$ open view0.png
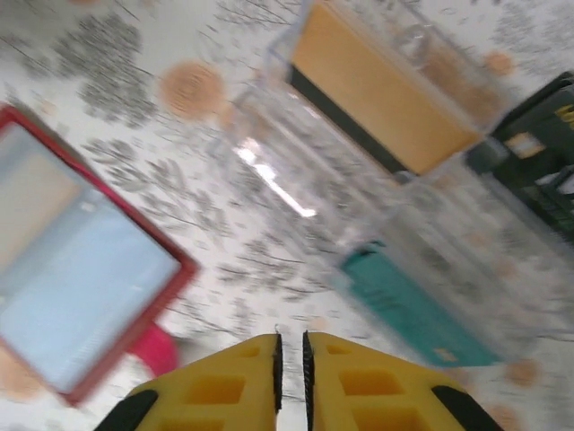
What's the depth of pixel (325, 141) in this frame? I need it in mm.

The camera is 239 mm from pixel (325, 141).

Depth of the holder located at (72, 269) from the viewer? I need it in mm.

Roughly 203 mm from the viewpoint.

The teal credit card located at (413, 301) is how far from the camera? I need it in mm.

Around 184 mm.

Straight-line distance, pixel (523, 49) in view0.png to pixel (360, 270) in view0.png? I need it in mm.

My estimate is 224 mm.

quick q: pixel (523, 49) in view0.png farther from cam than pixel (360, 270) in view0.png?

Yes.

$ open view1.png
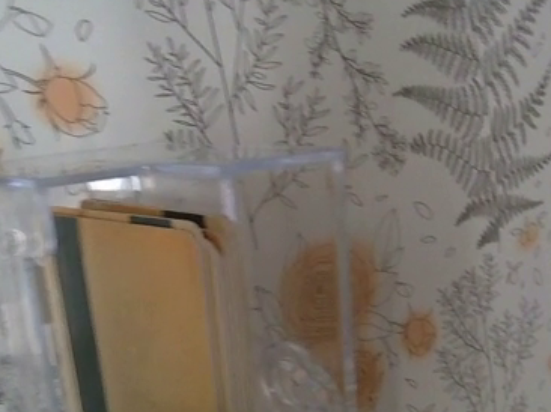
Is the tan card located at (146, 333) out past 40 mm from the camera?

Yes.

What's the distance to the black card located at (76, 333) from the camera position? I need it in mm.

The black card located at (76, 333) sits about 117 mm away.

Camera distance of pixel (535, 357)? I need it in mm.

About 306 mm.

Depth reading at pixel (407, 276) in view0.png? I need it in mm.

175 mm or so.

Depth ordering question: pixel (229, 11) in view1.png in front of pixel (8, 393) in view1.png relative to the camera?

No.

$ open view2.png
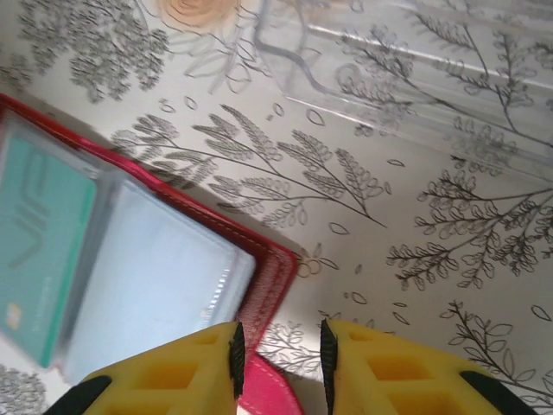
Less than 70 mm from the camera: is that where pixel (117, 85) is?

No.

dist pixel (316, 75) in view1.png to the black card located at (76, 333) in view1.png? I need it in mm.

It comes to 135 mm.

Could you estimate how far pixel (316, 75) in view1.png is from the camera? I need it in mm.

I'd say 217 mm.

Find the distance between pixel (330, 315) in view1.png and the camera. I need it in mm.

The depth is 231 mm.

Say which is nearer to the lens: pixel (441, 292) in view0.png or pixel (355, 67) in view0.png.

Going with pixel (355, 67) in view0.png.

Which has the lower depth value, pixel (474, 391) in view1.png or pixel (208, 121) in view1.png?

Pixel (208, 121) in view1.png.

